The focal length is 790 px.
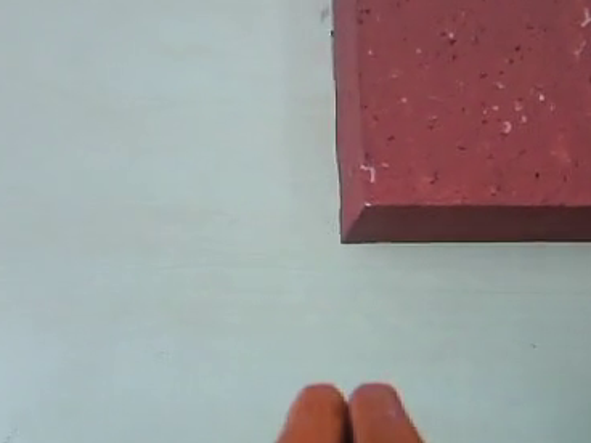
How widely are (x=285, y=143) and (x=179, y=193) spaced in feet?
0.15

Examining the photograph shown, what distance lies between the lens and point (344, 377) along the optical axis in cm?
28.2

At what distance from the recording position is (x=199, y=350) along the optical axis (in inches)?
11.05

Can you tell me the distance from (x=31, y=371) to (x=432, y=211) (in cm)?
14.6

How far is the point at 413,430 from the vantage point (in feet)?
0.33

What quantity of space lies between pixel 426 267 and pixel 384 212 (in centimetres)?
4.7

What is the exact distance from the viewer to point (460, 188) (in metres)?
0.25

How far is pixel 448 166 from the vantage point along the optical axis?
0.26 metres

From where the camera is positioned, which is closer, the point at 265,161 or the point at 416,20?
the point at 416,20

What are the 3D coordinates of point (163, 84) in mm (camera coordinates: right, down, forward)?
(-50, -52, 307)

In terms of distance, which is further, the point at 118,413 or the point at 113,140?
the point at 113,140

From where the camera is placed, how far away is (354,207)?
268 mm

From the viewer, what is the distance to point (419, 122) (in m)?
0.26

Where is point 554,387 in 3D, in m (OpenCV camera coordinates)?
(0.096, 0.062, 0.288)

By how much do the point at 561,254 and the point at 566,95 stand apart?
67 millimetres

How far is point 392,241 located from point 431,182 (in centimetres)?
4.8

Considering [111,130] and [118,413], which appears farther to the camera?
[111,130]

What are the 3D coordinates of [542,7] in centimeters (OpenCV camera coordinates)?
(8.6, -7.5, 27.5)

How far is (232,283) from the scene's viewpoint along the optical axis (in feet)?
0.95

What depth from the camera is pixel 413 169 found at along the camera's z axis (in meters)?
0.26

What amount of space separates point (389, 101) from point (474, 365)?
0.10m
